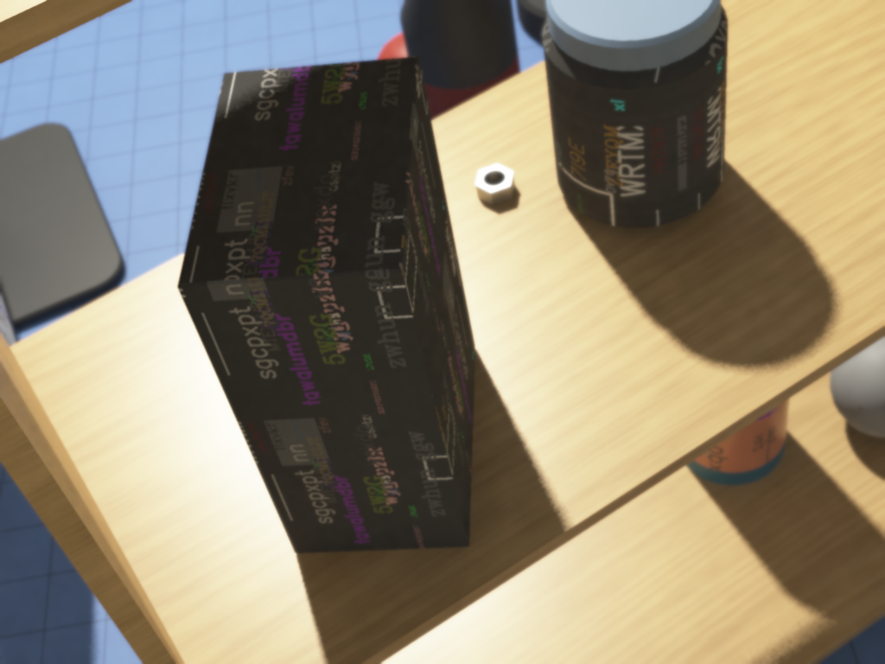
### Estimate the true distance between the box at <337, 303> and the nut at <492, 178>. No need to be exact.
Approximately 24 centimetres

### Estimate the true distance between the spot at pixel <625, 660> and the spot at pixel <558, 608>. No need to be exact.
Approximately 5 centimetres

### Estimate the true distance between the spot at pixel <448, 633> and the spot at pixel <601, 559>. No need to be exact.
Approximately 10 centimetres

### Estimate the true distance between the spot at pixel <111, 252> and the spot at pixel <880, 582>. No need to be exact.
Approximately 62 centimetres

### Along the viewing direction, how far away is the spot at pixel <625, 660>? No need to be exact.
Approximately 77 centimetres

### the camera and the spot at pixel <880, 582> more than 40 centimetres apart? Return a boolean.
True

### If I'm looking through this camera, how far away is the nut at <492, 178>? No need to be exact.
Approximately 62 centimetres

